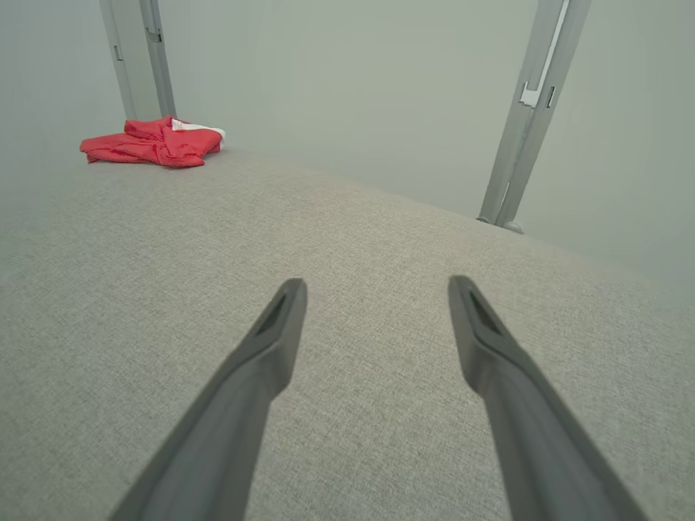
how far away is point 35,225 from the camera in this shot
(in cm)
That's 37.0 cm.
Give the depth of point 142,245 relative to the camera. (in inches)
Estimated at 13.3 in.
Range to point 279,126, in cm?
I'd estimate 93.7 cm.
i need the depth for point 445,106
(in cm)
Its depth is about 68.9 cm.
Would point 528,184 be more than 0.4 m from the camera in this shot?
Yes
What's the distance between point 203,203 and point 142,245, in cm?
Best guess: 9.3 cm.
